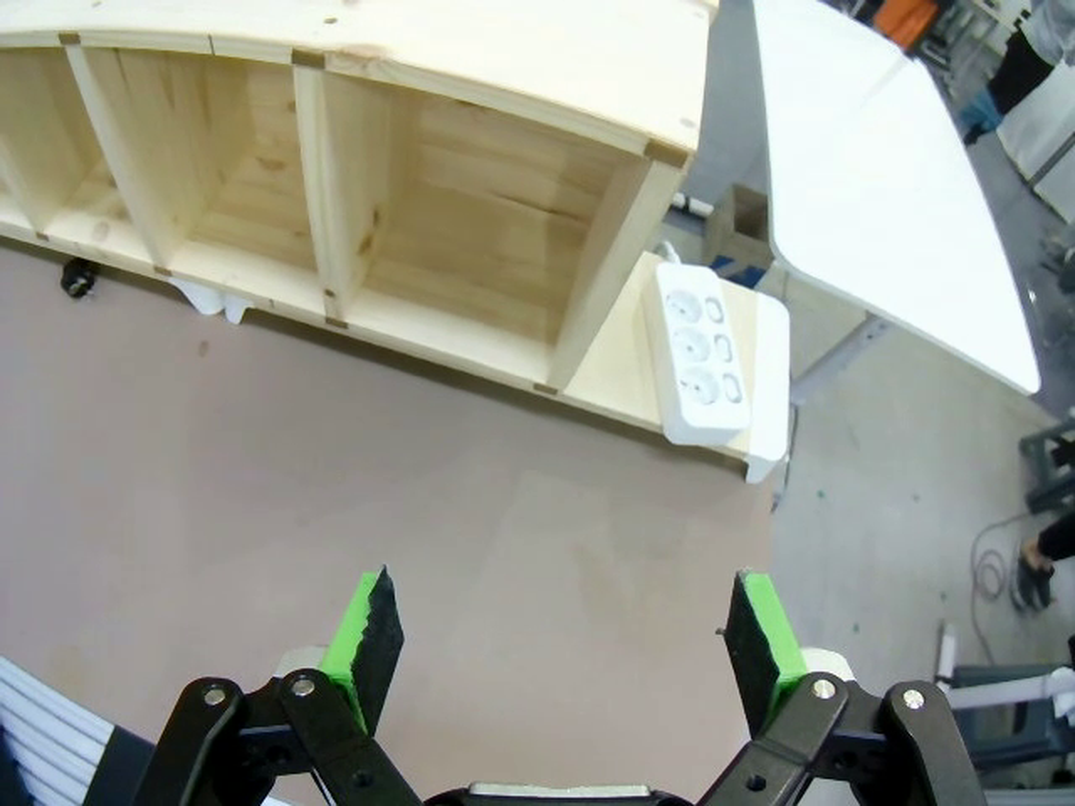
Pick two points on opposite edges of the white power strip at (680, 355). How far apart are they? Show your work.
Real size ≈ 8.0 cm
Edge pixels: (651, 360), (734, 346)
Size in the image = √((734 - 651)² + (360 - 346)²) = 84 px
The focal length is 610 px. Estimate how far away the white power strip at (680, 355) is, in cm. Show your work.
Distance = focal length × real size / size in the image = 610 × 8.0 / 84 = 58.1 cm
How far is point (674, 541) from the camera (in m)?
0.555
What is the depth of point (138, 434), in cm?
48.3
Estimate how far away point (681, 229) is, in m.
2.021
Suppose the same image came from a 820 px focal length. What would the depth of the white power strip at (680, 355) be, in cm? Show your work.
Distance = focal length × real size / size in the image = 820 × 8.0 / 84 = 78.1 cm
